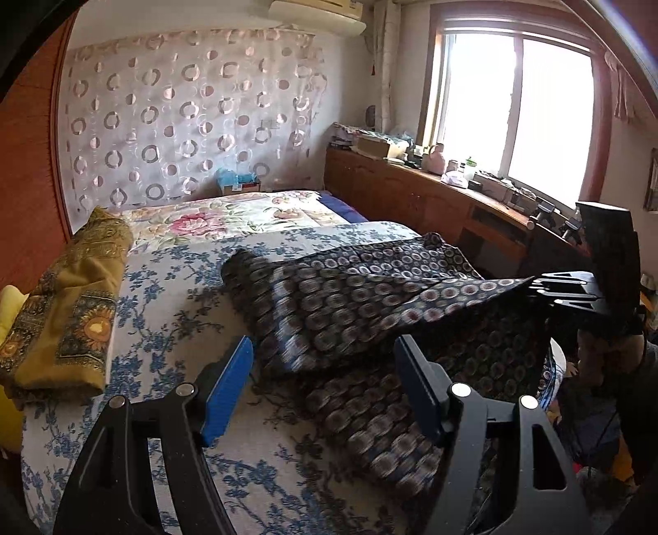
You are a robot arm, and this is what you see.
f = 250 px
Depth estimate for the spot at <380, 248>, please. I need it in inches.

~14.7 in.

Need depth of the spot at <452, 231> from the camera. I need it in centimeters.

~134.2 cm.

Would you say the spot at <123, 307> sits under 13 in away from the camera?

Yes.

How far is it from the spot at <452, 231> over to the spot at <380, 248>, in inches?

~47.4 in.

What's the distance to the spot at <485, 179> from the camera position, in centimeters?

~131.6 cm.

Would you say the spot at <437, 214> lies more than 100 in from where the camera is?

No.

